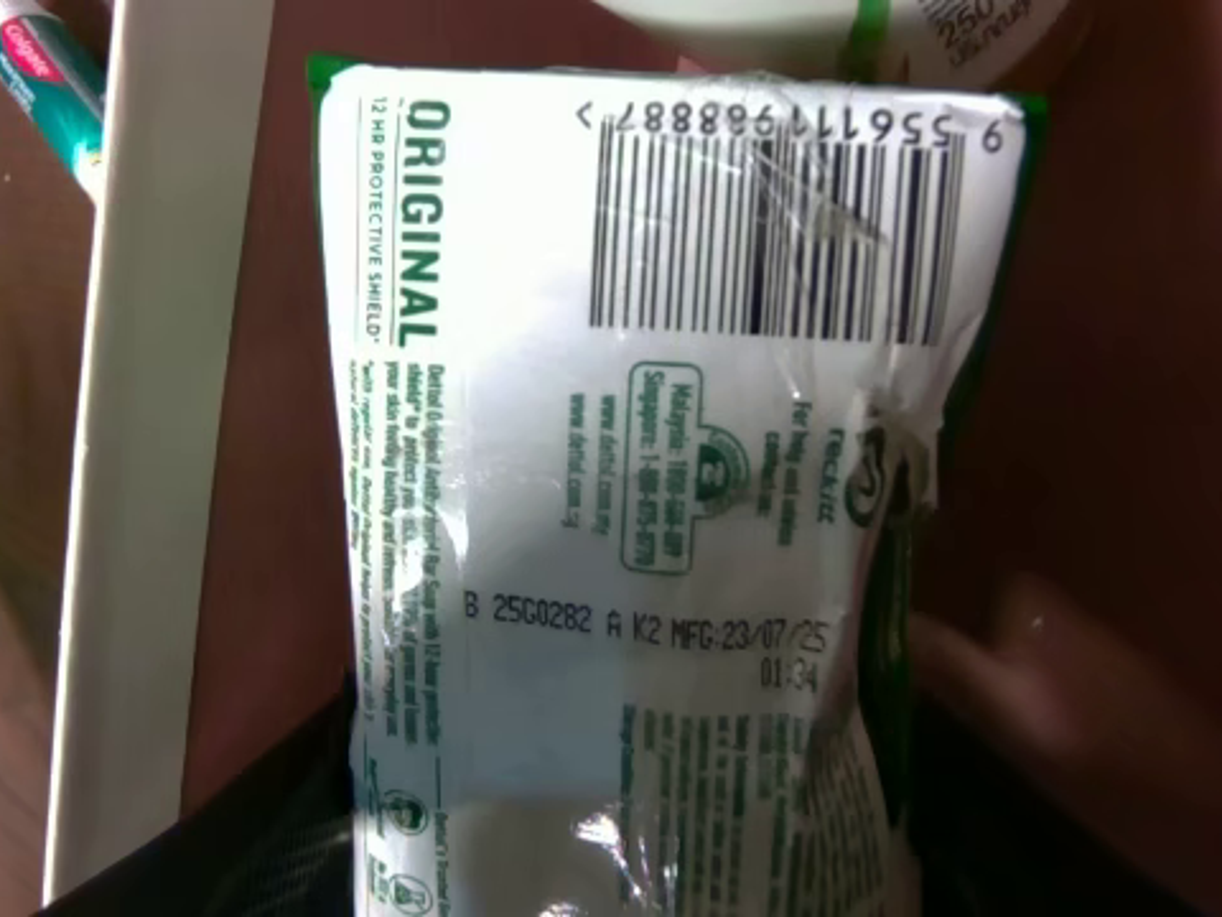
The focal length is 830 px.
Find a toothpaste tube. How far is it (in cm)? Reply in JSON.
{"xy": [52, 77], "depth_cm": 20.0}
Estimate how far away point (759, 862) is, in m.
0.069
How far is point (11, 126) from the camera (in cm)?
24.6
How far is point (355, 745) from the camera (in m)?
0.072
